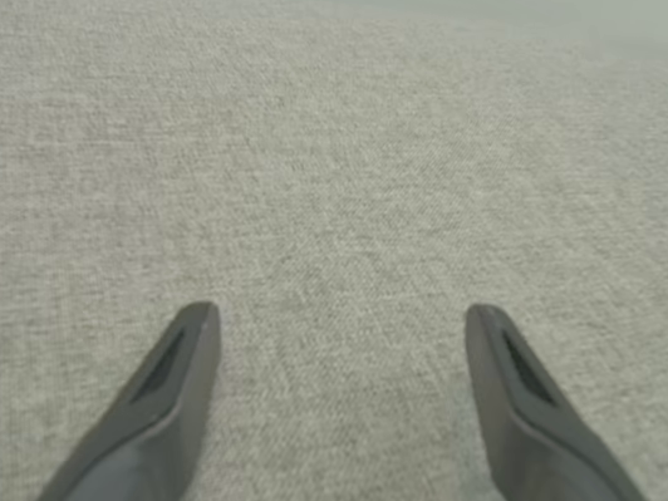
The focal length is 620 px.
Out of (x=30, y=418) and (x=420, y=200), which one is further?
(x=420, y=200)

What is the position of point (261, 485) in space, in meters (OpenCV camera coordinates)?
(-0.010, 0.034, 0.087)

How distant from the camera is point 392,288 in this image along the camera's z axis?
126mm

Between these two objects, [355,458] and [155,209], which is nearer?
[355,458]

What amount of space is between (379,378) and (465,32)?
0.210m

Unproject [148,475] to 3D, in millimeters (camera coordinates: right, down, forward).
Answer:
(-22, 27, 72)

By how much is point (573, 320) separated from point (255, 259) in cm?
6.9

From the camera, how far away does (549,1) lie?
69.9 centimetres

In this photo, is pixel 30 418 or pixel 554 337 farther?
pixel 554 337

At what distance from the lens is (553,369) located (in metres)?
0.118

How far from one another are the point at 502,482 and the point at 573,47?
26.2 cm

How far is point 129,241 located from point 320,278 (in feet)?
0.125

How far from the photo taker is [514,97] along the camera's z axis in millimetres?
218

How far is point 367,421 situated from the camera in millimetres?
100

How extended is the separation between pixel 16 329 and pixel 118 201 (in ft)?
0.126

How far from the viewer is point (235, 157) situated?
0.150 meters

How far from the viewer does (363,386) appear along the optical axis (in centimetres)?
10.5

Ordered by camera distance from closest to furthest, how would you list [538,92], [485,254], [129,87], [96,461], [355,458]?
1. [96,461]
2. [355,458]
3. [485,254]
4. [129,87]
5. [538,92]

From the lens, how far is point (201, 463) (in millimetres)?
88

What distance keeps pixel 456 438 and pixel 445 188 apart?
76 millimetres

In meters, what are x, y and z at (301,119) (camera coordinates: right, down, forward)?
(-0.009, -0.036, 0.171)

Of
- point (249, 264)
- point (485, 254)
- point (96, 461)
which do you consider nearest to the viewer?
point (96, 461)

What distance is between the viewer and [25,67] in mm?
164
